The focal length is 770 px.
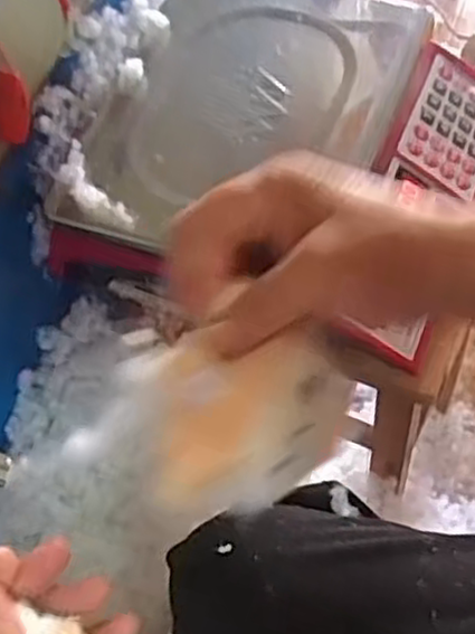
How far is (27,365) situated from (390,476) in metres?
0.388

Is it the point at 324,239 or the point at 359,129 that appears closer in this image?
the point at 324,239

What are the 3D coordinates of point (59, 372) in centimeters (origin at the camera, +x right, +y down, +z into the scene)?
(-15.1, 5.2, 69.2)

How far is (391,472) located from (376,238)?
0.538 metres

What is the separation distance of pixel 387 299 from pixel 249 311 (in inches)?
2.33

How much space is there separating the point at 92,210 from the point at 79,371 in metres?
0.148

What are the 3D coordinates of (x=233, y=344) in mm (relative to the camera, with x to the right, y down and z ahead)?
(-1, 12, 312)

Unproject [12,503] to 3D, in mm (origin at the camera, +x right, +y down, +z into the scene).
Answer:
(-187, 157, 650)

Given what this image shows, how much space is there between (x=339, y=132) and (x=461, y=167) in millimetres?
118

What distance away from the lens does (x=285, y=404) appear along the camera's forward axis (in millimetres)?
311

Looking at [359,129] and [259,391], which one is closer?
[259,391]

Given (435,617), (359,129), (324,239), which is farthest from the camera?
(359,129)

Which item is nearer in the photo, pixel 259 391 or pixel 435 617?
pixel 259 391

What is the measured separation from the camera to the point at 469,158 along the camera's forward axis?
2.300ft

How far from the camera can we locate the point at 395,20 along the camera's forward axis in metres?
0.704

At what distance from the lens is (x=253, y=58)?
69.4 cm

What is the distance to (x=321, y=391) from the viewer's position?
31.6cm

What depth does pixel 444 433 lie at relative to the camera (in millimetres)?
1025

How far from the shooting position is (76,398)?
69.1cm

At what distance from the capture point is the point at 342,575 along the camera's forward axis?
0.430 metres

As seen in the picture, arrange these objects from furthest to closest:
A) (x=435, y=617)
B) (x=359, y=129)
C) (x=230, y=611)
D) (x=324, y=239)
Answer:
(x=359, y=129) → (x=230, y=611) → (x=435, y=617) → (x=324, y=239)

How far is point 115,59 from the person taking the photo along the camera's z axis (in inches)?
27.99

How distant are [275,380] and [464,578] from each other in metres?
0.203
